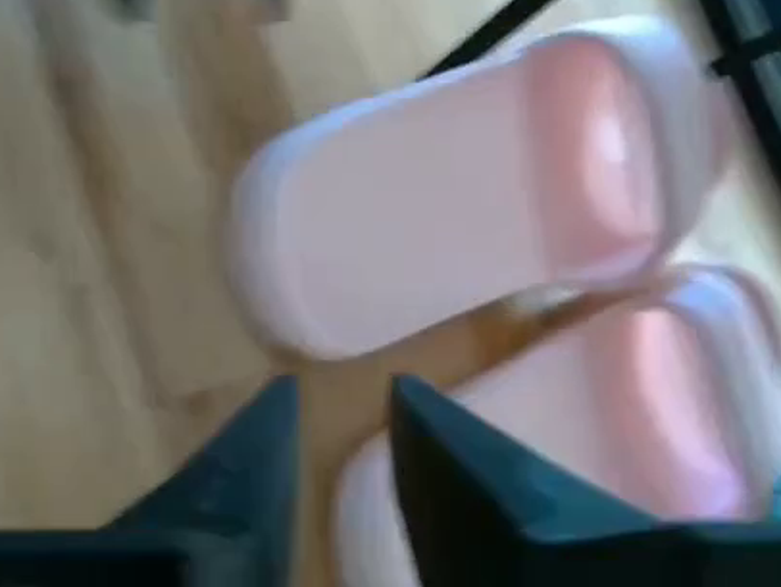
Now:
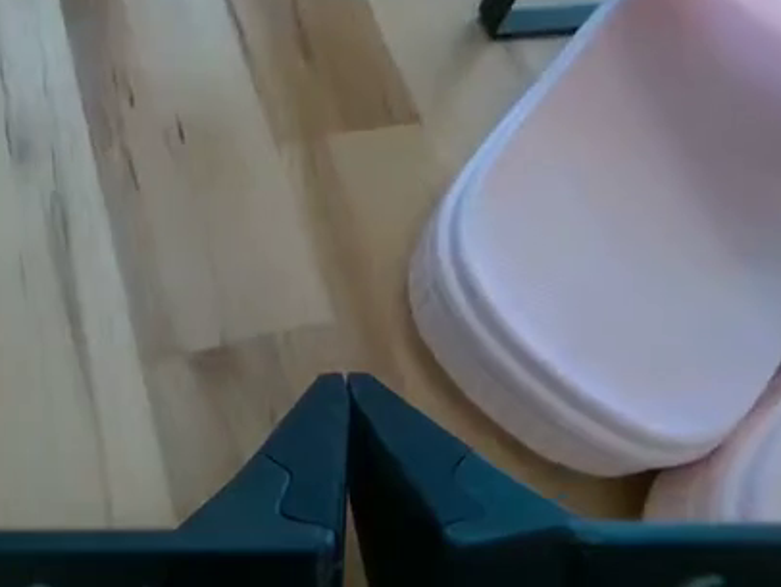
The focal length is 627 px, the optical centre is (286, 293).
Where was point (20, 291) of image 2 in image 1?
[56, 364]
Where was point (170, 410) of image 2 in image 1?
[171, 443]
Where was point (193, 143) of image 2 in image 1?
[168, 230]
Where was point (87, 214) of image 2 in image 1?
[96, 297]
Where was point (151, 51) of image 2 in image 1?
[127, 143]
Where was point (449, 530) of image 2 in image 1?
on the gripper
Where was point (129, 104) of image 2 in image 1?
[116, 196]
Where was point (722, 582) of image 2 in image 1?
on the gripper
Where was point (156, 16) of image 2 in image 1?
[128, 107]
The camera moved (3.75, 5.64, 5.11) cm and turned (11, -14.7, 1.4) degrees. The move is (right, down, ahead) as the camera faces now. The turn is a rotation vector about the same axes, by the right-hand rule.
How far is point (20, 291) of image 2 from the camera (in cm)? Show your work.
Same point in image 1: (56, 364)
Lens distortion: small
Corrected for the turn = (56, 364) rotated by (-11, 14.7, -1.4) degrees = (224, 487)
Shift in x = 224 − 20 = 204 px
Pixels from centre = 224 − 286 = -62 px
Depth = (focal length × move right − pixels from centre × move ahead) / shift = (627 × 3.75 − (-62) × 5.11) / 204 = (2351.25 − (-316.82)) / 204 = 2668.07 / 204 = 13.1 cm
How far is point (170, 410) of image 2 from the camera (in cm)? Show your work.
Same point in image 1: (171, 443)
Lens distortion: small
Corrected for the turn = (171, 443) rotated by (-11, 14.7, -1.4) degrees = (337, 577)
Shift in x = 337 − 170 = 167 px
Pixels from centre = 337 − 286 = 51 px
Depth = (focal length × move right − pixels from centre × move ahead) / shift = (627 × 3.75 − 51 × 5.11) / 167 = (2351.25 − 260.61) / 167 = 2090.64 / 167 = 12.5 cm
